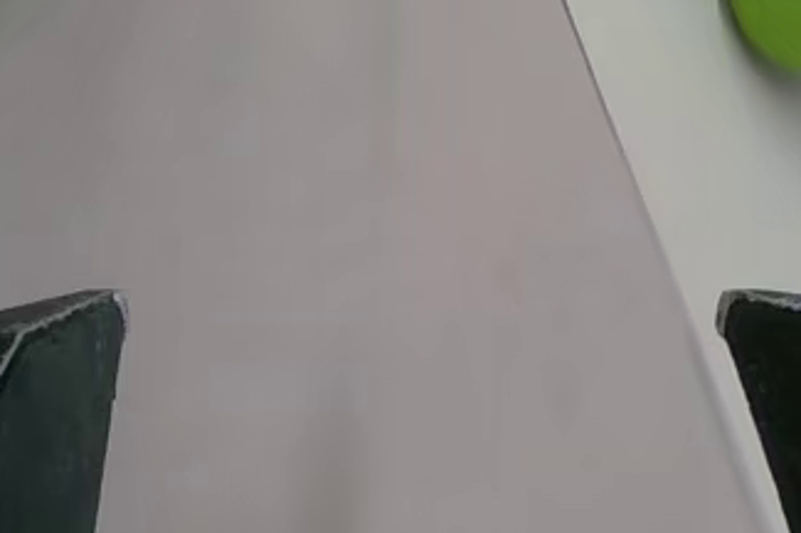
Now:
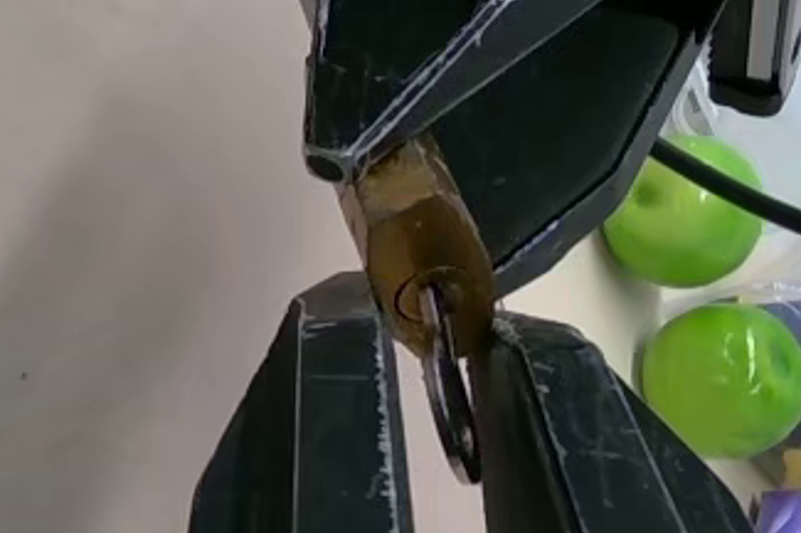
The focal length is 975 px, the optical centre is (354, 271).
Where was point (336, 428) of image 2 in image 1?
on the gripper
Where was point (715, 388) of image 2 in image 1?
out of view
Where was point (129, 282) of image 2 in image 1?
out of view
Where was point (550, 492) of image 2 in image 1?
on the gripper
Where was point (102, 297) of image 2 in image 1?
out of view
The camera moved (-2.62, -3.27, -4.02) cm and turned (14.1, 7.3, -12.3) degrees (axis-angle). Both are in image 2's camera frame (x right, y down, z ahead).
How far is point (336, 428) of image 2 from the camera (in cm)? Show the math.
Match in image 1: it moves with the camera, so can't triangulate
Estimated depth: about 7.3 cm
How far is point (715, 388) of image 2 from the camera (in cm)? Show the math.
Match in image 1: out of view, so can't triangulate
Estimated depth: about 44.5 cm
